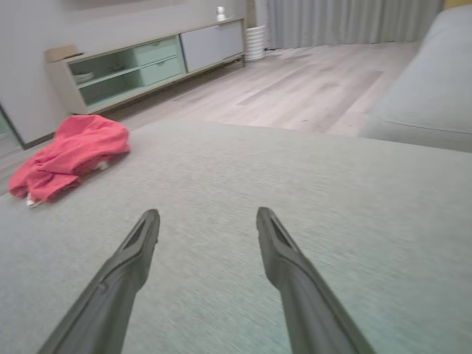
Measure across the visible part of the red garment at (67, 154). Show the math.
Real size ≈ 19.9 cm
Opposite edges: (12, 193), (116, 121)
Size in pixels = sqrt((116 - 12)^2 + (193 - 121)^2) = 126 px
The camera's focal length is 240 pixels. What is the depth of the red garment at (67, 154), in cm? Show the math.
Depth = focal length * real size / size in pixels = 240 * 19.9 / 126 = 37.9 cm
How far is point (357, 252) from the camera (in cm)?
16.1
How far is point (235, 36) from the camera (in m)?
2.523
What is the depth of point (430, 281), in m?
0.135
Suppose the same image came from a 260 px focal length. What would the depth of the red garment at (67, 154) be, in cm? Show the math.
Depth = focal length * real size / size in pixels = 260 * 19.9 / 126 = 41.1 cm
